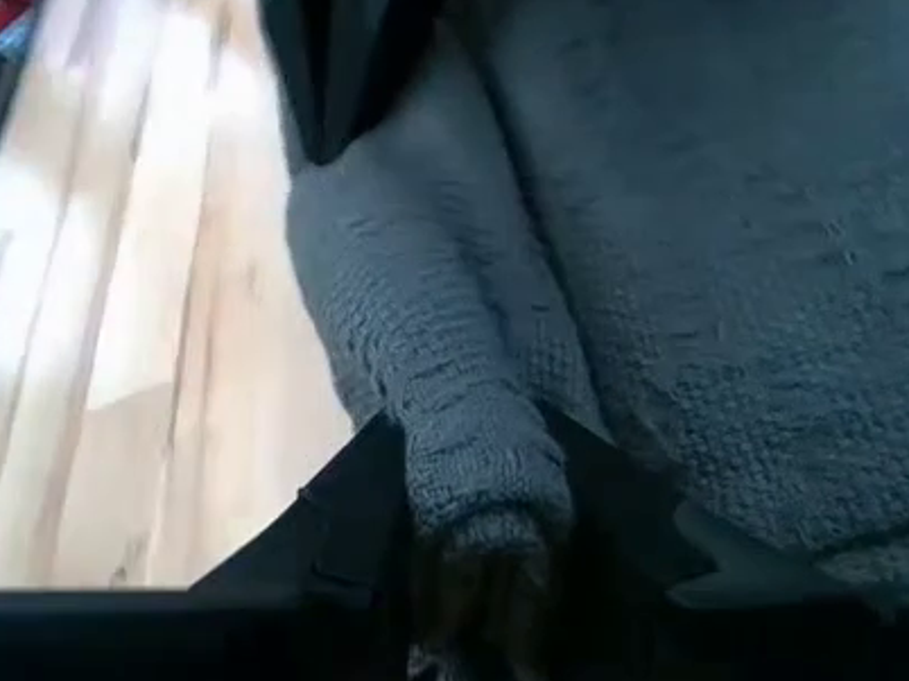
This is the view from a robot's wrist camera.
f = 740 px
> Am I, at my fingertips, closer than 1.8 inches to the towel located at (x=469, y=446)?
Yes.
